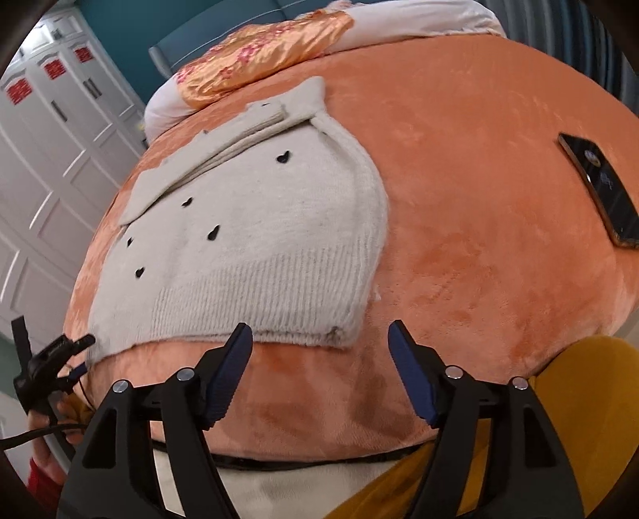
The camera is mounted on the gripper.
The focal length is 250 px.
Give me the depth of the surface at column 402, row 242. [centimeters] 17.8 cm
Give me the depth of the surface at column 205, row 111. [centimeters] 75.0 cm
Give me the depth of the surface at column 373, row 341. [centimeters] 15.1 cm
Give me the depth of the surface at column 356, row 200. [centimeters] 20.7 cm
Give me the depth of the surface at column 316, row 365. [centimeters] 15.6 cm
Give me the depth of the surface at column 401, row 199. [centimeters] 19.9 cm
